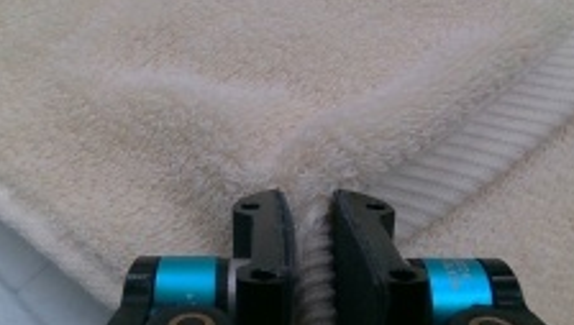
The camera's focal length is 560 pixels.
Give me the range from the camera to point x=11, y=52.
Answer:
13.8cm, roughly.
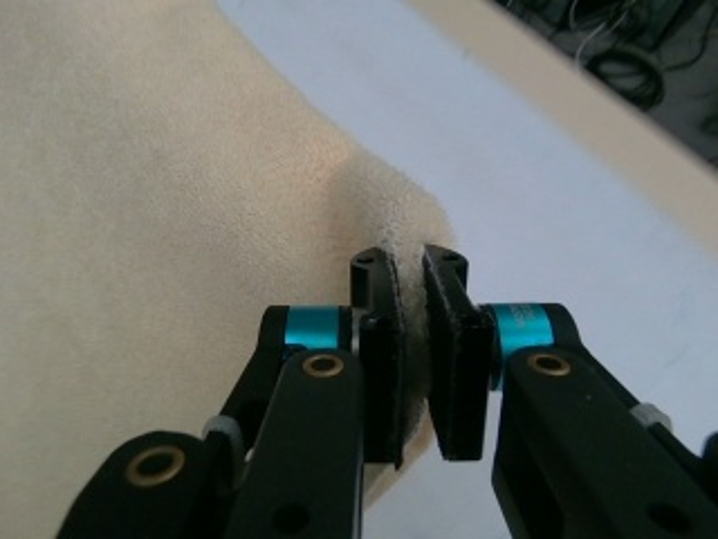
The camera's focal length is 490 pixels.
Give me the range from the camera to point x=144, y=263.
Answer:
21.0cm, roughly.
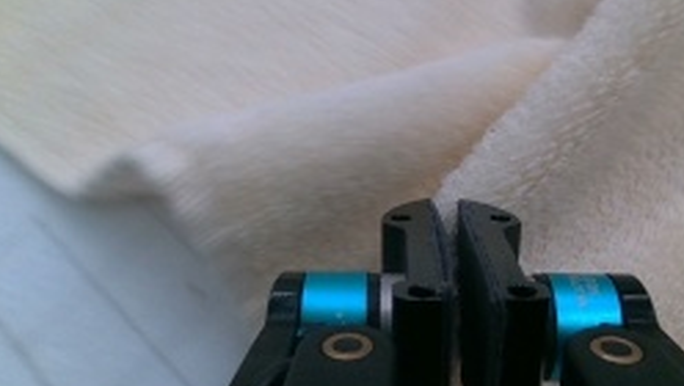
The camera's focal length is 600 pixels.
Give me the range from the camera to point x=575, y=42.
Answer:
13.7cm, roughly.
